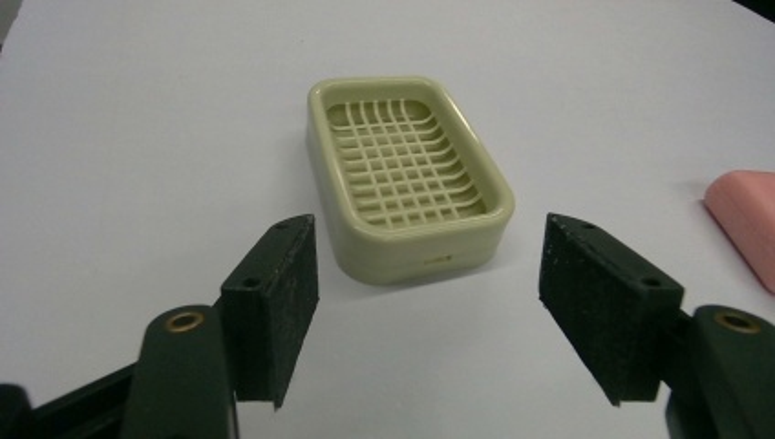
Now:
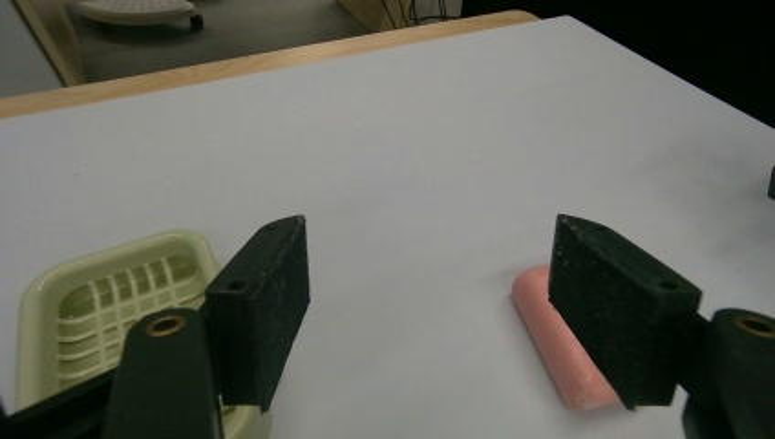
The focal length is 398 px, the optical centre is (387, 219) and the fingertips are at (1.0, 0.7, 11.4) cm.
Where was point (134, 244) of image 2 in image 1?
[385, 79]
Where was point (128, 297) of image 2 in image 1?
[375, 121]
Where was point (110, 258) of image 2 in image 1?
[363, 86]
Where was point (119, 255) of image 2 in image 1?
[371, 85]
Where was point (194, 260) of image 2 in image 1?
[431, 105]
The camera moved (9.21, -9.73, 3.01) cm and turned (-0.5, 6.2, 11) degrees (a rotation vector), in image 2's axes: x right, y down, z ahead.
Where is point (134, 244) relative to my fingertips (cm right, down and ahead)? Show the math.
In image 1: (385, 79)
Lens distortion: small
With the camera's turn undone = (385, 79) rotated by (0.5, -6.2, -11) degrees = (314, 81)
Shift in x = 314 − 134 = 180 px
Pixels from centre = 314 − 387 = -73 px
Depth = (focal length × move right − pixels from centre × move ahead) / shift = (398 × 9.21 − (-73) × 3.01) / 180 = (3665.58 − (-219.73)) / 180 = 3885.31 / 180 = 21.6 cm
Right of the camera ≈ -13.9 cm
Down from the camera ≈ 1.3 cm
Offset = (right, down, depth) − fingertips = (-13.9, 1.3, 21.6) − (1.0, 0.7, 11.4) = (-14.9, 0.6, 10.2) cm
Is that point where the fingertips would close? no
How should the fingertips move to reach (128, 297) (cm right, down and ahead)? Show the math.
In image 1: (375, 121)
Lens distortion: small
With the camera's turn undone = (375, 121) rotated by (0.5, -6.2, -11) degrees = (313, 124)
Shift in x = 313 − 128 = 185 px
Pixels from centre = 313 − 387 = -74 px
Depth = (focal length × move right − pixels from centre × move ahead) / shift = (398 × 9.21 − (-74) × 3.01) / 185 = (3665.58 − (-222.74)) / 185 = 3888.32 / 185 = 21.0 cm
Right of the camera = (x − centre x) × depth / focal length = (128 − 387) × 21.0 / 398 = -13.7 cm
Down from the camera = (y − centre y) × depth / focal length = (297 − 219) × 21.0 / 398 = 4.1 cm
Offset = (right, down, depth) − fingertips = (-13.7, 4.1, 21.0) − (1.0, 0.7, 11.4) = (-14.7, 3.4, 9.6) cm
Is that point where the fingertips would close? no
